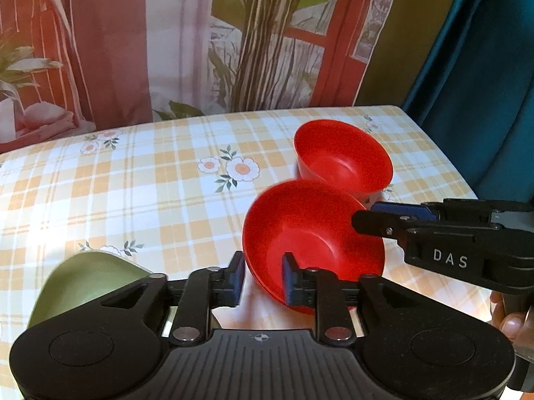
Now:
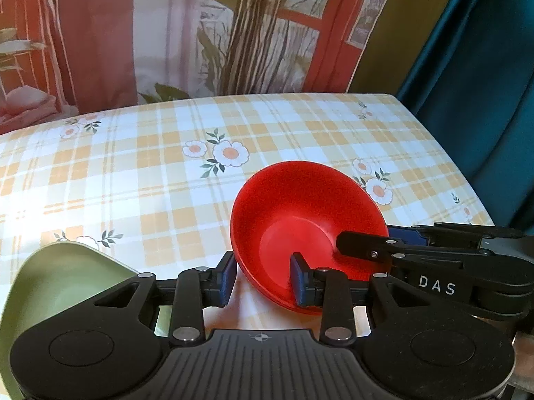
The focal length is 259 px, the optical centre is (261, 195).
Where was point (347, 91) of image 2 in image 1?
[354, 104]
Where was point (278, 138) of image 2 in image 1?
[286, 153]
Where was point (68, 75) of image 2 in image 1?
[85, 92]
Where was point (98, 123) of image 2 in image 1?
[117, 139]
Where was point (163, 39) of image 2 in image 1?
[175, 59]
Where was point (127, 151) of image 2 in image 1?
[146, 167]
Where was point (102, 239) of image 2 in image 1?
[124, 249]
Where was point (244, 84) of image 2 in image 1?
[254, 101]
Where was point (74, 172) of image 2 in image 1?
[95, 186]
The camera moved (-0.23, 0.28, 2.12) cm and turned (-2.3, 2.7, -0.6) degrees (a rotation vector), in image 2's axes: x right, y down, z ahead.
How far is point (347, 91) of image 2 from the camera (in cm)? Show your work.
Same point in image 1: (354, 104)
Lens distortion: too large to triangulate
Estimated depth ≈ 49.2 cm
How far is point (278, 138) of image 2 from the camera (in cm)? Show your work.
Same point in image 1: (286, 153)
Lens distortion: small
Without the rotation = (286, 153) rotated by (2.3, -2.7, 0.6) degrees = (274, 143)
Disparity in y = 143 - 138 = 5 px, too small to triangulate
Estimated depth ≈ 31.3 cm
